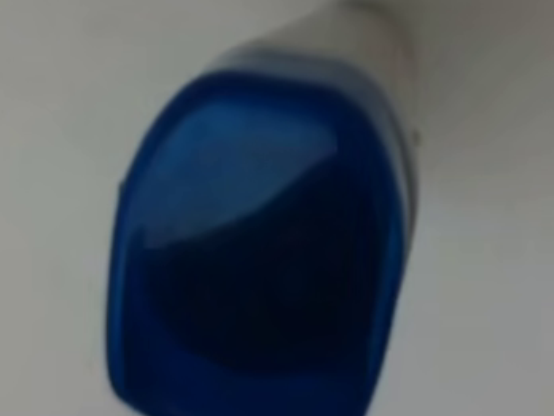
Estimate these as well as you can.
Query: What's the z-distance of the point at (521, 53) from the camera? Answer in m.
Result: 0.263m.
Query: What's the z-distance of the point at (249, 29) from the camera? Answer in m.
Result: 0.268m.
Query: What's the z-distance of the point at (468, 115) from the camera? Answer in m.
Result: 0.268m.
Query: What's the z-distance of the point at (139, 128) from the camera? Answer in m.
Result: 0.279m.
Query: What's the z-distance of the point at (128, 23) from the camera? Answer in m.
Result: 0.272m.
